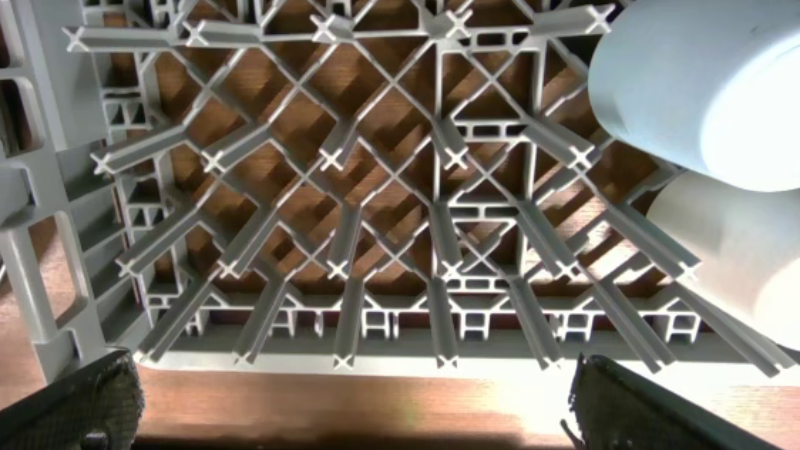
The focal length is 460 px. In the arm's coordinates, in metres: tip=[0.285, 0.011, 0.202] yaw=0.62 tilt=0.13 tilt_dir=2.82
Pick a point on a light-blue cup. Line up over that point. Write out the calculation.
Light-blue cup: pixel (718, 81)
Going straight down, the gripper lands at: (382, 166)
Gap right in the picture ~ 0.110 m
Gap up in the picture ~ 0.056 m
Picture right, in the arm's axes = (cos(yaw), sin(yaw)) = (cos(0.62), sin(0.62)) = (0.814, 0.581)
Picture up, in the arm's axes = (-sin(yaw), cos(yaw)) = (-0.581, 0.814)
Move = gap right * picture right + gap up * picture up = 0.110 * (0.814, 0.581) + 0.056 * (-0.581, 0.814) = (0.057, 0.109) m
Target = tip + move = (0.285, 0.011) + (0.057, 0.109) = (0.342, 0.120) m
Distance to move = sqrt(0.057**2 + 0.109**2) = 0.123 m
Already lined up (within 0.02 m)? 0.123 >= 0.02, so no
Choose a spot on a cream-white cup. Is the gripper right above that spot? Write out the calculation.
Cream-white cup: pixel (760, 288)
Going straight down, the gripper lands at: (382, 166)
Gap right in the picture ~ 0.162 m
Gap up in the picture ~ -0.028 m
Picture right, in the arm's axes = (cos(yaw), sin(yaw)) = (cos(0.62), sin(0.62)) = (0.814, 0.581)
Picture up, in the arm's axes = (-sin(yaw), cos(yaw)) = (-0.581, 0.814)
Move = gap right * picture right + gap up * picture up = 0.162 * (0.814, 0.581) + (-0.028) * (-0.581, 0.814) = (0.148, 0.071) m
Target = tip + move = (0.285, 0.011) + (0.148, 0.071) = (0.433, 0.082) m
Distance to move = sqrt(0.148**2 + 0.071**2) = 0.164 m
Lined up (within 0.02 m)? 0.164 >= 0.02, so no
